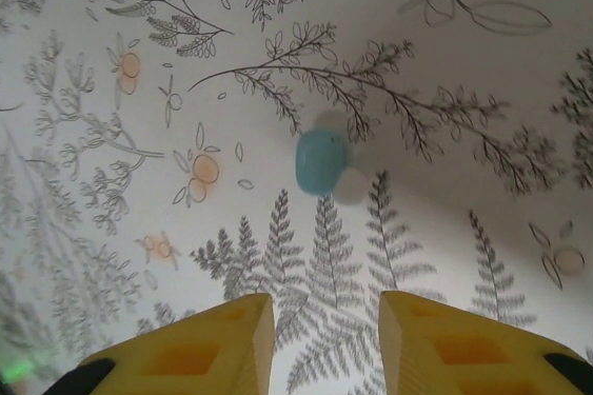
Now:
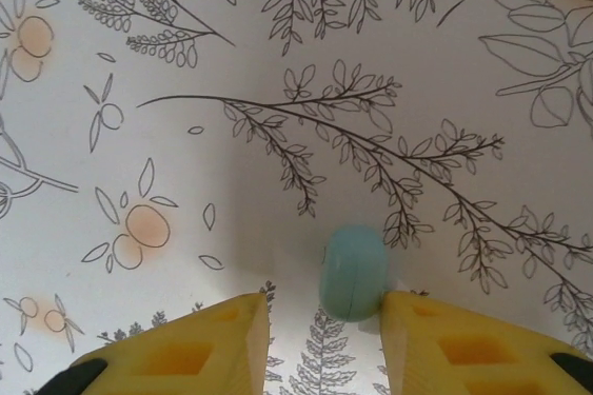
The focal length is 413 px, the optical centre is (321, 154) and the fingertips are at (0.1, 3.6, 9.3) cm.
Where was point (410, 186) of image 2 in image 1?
[357, 95]
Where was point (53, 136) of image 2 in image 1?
[147, 124]
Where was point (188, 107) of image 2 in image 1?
[215, 82]
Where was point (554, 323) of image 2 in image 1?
[488, 175]
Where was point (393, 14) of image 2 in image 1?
out of view
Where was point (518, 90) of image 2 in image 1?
[412, 4]
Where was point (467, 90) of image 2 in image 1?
[378, 15]
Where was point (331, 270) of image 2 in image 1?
[301, 165]
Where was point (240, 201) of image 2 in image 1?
[255, 136]
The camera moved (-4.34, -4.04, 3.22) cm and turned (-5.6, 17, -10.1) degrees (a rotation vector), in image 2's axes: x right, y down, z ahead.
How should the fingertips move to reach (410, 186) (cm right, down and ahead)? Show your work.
In image 1: (357, 95)
Lens distortion: small
With the camera's turn undone = (357, 95) rotated by (5.6, -17, 10.1) degrees = (247, 48)
Shift in x = 247 − 410 = -163 px
Pixels from centre = 247 − 321 = -74 px
Depth = (focal length × move right − pixels from centre × move ahead) ÷ shift = (413 × (-4.34) − (-74) × 3.22) ÷ (-163) = (-1792.42 − (-238.28)) ÷ (-163) = -1554.14 ÷ (-163) = 9.5 cm
Right of the camera = (x − centre x) × depth ÷ focal length = (410 − 321) × 9.5 ÷ 413 = 2.0 cm
Down from the camera = (y − centre y) × depth ÷ focal length = (186 − 154) × 9.5 ÷ 413 = 0.7 cm
From the fingertips = (right, down, depth) − fingertips = (2.0, 0.7, 9.5) − (0.1, 3.6, 9.3) = (1.9, -2.9, 0.2) cm
Between the fingers? no
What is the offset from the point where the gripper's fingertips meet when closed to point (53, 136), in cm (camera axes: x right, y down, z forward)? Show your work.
In image 1: (147, 124)
Lens distortion: small
With the camera's turn undone = (147, 124) rotated by (5.6, -17, 10.1) degrees = (-14, 23)
Shift in y = 23 − 136 = -113 px
Pixels from centre = 23 − 154 = -131 px
Depth = (focal length × move down − pixels from centre × move ahead) ÷ shift = (413 × (-4.04) − (-131) × 3.22) ÷ (-113) = (-1668.52 − (-421.82)) ÷ (-113) = -1246.7 ÷ (-113) = 11.0 cm
Right of the camera = (x − centre x) × depth ÷ focal length = (53 − 321) × 11.0 ÷ 413 = -7.1 cm
Down from the camera = (y − centre y) × depth ÷ focal length = (136 − 154) × 11.0 ÷ 413 = -0.5 cm
From the fingertips = (right, down, depth) − fingertips = (-7.1, -0.5, 11.0) − (0.1, 3.6, 9.3) = (-7.2, -4.1, 1.7) cm
Between the fingers? no
